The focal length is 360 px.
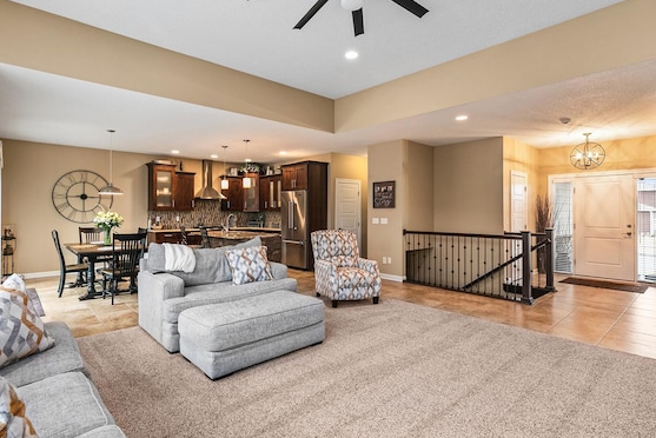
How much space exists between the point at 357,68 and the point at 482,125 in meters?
2.32

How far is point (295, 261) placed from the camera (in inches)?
324

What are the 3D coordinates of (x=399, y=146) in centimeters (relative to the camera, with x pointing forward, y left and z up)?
(682, -134, 137)

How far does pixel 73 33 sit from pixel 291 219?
17.6 feet

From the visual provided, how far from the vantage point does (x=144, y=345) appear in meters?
3.37

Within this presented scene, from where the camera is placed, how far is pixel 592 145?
6555 millimetres

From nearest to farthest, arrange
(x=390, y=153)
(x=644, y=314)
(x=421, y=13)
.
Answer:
1. (x=421, y=13)
2. (x=644, y=314)
3. (x=390, y=153)

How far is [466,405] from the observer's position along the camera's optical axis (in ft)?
7.99

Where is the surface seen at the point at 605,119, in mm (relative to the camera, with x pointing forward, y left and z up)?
(5443, -4051, 1456)

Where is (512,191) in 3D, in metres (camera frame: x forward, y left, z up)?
(7.05, -3.53, 0.53)

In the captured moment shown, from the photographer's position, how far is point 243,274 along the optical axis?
13.0 ft

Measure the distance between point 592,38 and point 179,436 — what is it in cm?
484

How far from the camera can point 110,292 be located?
5.30 meters

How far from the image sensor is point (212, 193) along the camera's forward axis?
7576mm

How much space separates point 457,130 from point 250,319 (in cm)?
480

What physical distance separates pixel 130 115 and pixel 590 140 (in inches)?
318

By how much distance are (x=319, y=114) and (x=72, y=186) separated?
5.48 m

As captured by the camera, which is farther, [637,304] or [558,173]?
[558,173]

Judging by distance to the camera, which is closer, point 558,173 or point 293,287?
point 293,287

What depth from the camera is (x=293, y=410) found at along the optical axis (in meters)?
2.32

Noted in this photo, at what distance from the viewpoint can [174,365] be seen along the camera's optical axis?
296 centimetres

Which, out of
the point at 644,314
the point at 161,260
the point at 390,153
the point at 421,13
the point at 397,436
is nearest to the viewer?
the point at 397,436
